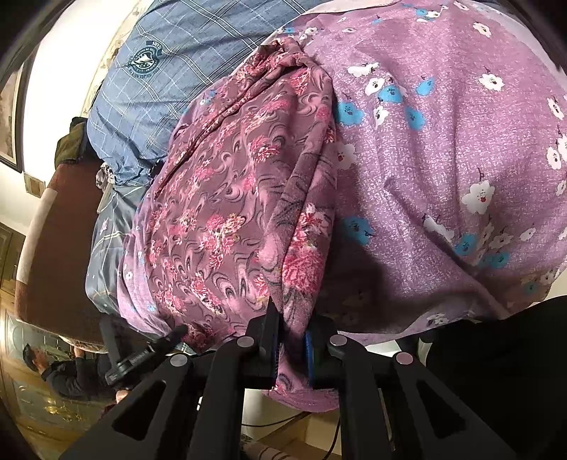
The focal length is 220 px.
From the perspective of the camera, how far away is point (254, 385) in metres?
0.07

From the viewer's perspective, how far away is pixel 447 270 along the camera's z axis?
0.381ft

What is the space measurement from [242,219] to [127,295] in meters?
0.44

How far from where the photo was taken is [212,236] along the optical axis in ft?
0.70

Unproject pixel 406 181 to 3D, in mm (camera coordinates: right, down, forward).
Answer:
(71, -36, 113)

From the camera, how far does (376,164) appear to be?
134 millimetres

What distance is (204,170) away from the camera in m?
0.28

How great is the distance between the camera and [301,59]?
197 millimetres

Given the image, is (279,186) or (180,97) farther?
(180,97)

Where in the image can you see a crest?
(143, 61)

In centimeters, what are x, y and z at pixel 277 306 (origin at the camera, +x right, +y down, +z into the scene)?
(-0.5, 3.1, 9.9)

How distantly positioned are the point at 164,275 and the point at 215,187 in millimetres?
169

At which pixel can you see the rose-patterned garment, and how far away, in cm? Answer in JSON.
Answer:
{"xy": [226, 212], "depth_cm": 21.3}

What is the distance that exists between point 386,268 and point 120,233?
0.73 metres

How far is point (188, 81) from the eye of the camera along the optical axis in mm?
426

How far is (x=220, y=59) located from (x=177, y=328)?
23.64 inches

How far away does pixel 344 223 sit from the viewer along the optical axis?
14.7cm

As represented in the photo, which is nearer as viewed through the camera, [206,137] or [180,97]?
[206,137]
